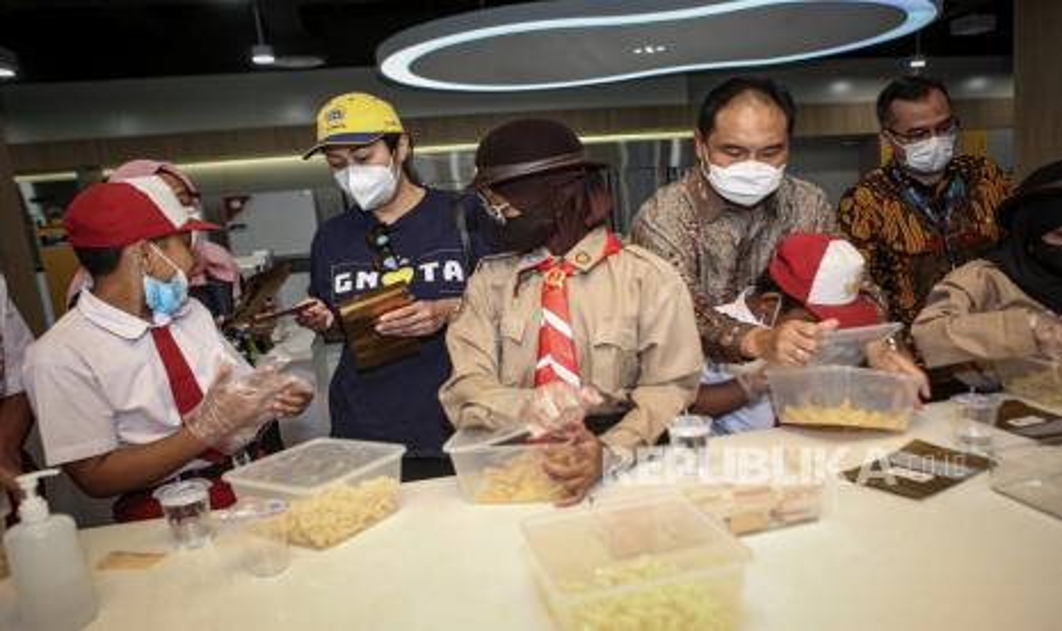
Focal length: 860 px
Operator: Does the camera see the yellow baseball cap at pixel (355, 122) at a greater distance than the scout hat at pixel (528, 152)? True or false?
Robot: True
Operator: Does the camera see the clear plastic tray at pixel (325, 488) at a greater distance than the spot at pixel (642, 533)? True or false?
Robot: True
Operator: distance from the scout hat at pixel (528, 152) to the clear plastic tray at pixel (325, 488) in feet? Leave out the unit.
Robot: 1.9
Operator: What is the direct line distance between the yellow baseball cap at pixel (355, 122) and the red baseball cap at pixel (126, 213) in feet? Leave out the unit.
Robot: 1.6
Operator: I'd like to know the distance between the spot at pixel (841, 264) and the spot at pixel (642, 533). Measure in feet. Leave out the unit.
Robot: 2.3
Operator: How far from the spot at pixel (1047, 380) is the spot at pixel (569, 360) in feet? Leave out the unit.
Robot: 2.6
